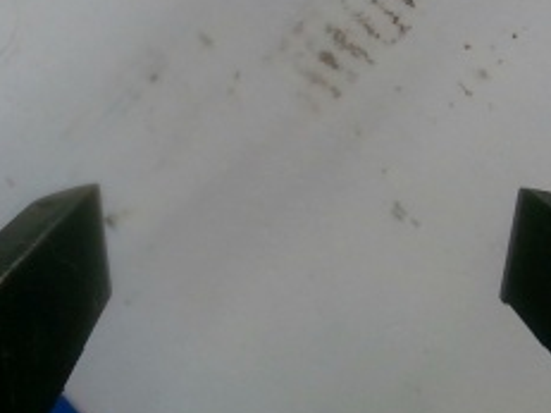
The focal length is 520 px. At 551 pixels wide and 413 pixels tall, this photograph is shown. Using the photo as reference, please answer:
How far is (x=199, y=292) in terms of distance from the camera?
26.3cm

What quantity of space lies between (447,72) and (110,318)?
20.7 centimetres

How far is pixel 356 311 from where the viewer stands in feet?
0.854

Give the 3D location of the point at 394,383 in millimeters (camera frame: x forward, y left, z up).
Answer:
(263, -60, -89)

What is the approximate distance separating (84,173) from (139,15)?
8.3 centimetres

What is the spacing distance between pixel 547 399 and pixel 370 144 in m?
0.153

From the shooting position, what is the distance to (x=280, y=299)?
26.2cm

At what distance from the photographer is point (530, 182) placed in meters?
0.249

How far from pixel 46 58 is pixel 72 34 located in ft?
0.060

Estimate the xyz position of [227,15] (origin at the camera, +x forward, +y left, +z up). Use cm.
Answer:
(24.8, 2.3, 9.2)

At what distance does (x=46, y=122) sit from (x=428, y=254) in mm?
202

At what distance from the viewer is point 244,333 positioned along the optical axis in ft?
0.867

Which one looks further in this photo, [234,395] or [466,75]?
[234,395]

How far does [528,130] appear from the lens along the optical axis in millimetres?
246

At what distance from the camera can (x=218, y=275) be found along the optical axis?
26.2 cm

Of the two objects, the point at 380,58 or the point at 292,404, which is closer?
the point at 380,58

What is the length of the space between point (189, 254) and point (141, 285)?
30mm

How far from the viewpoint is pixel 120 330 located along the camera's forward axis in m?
0.268

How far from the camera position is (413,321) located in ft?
0.851

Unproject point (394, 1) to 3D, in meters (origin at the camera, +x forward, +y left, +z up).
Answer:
(0.243, -0.056, 0.096)
